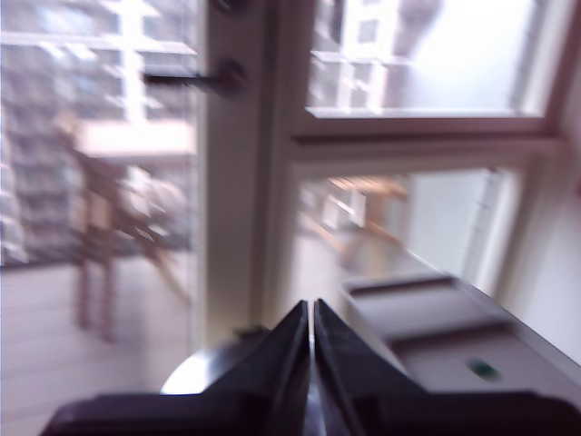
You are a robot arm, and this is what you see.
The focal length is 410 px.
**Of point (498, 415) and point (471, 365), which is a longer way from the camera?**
Point (471, 365).

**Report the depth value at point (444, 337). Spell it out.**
Five hundred eighty-three millimetres.

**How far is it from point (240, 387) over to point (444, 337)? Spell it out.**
Five hundred sixty-one millimetres.

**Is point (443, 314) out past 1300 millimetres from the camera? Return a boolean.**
False

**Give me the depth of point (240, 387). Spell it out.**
Eighty-one millimetres.

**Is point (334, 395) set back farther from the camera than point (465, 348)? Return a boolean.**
False

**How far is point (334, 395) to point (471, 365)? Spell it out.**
Five hundred seventeen millimetres.

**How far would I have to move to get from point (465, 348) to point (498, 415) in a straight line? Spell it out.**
Five hundred seventy millimetres.

